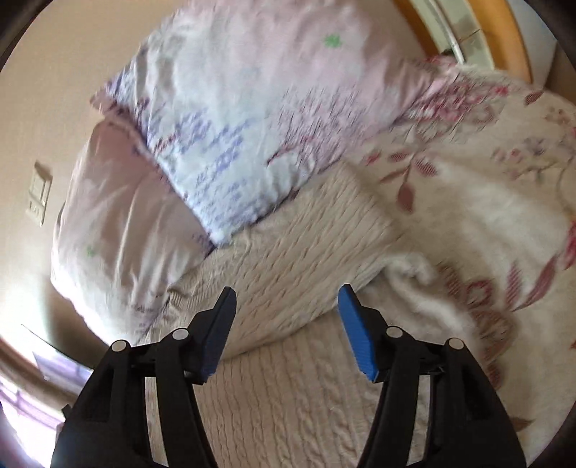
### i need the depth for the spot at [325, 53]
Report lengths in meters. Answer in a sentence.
The spot at [325, 53] has a depth from the camera of 0.189m.

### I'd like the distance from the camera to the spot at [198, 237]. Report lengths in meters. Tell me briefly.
The camera depth at the spot at [198, 237] is 0.343m.

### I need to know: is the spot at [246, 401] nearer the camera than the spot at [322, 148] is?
Yes.

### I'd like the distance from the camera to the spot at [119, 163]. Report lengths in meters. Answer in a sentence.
The distance from the camera to the spot at [119, 163] is 0.270m.

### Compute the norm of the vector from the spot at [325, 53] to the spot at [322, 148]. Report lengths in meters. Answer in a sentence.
Measured in 3D, the distance from the spot at [325, 53] to the spot at [322, 148] is 0.120m.

